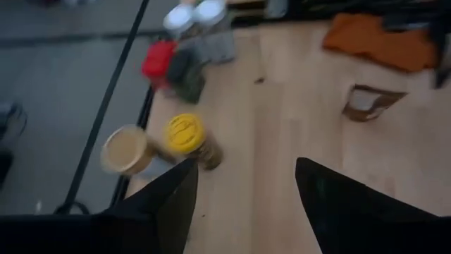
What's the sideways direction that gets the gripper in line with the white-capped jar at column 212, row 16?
left
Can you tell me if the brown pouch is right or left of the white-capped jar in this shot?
right
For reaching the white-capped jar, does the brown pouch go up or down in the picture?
up
